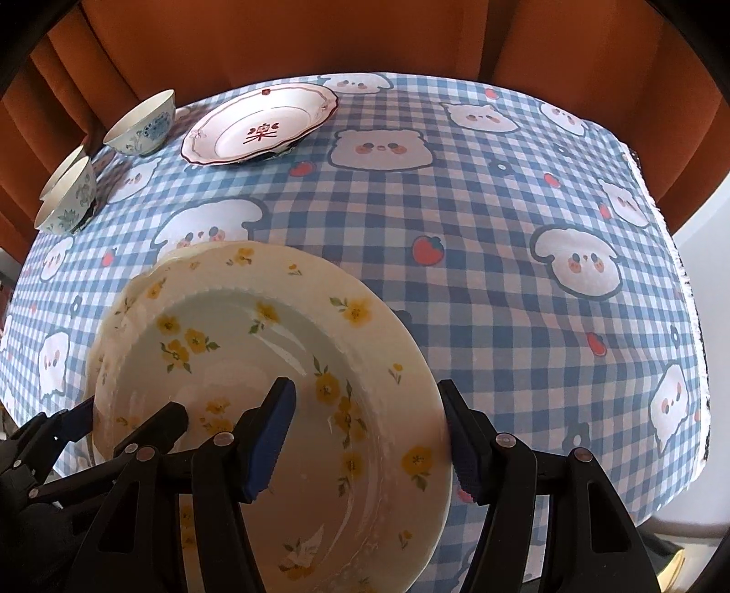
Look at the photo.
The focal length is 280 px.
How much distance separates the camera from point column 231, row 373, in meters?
0.129 meters.
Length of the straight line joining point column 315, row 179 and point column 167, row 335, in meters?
0.175 meters.
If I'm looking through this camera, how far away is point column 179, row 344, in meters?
0.125 meters.
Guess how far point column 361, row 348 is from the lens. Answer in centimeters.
10.2 centimeters.
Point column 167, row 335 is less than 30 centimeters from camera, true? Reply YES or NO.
YES.
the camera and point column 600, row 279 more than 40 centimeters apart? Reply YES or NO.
NO.
